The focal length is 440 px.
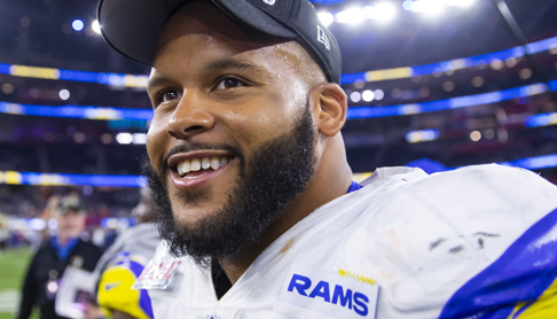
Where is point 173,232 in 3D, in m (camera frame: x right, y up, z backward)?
(-0.27, -0.19, -1.12)

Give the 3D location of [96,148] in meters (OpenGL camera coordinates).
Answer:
(-18.49, 1.09, -44.24)

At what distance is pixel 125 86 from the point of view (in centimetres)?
4252

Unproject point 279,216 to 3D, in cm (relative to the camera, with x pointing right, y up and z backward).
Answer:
(0, -14, -107)

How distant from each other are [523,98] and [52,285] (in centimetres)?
4038

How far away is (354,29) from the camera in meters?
30.7

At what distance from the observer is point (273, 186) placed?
3.32 ft

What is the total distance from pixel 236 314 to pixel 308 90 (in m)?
0.57

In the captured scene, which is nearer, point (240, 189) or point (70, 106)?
point (240, 189)

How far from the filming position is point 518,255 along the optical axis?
0.67 m

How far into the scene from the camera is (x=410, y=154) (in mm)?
38548

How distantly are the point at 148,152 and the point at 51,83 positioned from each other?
47509 millimetres

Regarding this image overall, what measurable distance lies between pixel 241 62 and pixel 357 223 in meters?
0.47

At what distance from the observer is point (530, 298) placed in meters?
0.64

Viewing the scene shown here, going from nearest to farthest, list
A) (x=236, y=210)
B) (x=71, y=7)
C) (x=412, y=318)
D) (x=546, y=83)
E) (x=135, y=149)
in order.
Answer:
1. (x=412, y=318)
2. (x=236, y=210)
3. (x=546, y=83)
4. (x=71, y=7)
5. (x=135, y=149)

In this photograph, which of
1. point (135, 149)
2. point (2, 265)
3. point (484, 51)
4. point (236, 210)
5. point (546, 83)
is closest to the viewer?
point (236, 210)

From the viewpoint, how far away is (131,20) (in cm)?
128

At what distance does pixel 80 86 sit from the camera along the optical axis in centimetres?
4295

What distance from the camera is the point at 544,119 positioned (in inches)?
1424

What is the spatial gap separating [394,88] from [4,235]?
35.5m

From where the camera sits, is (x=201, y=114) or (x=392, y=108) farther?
(x=392, y=108)

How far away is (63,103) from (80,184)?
8.13 metres
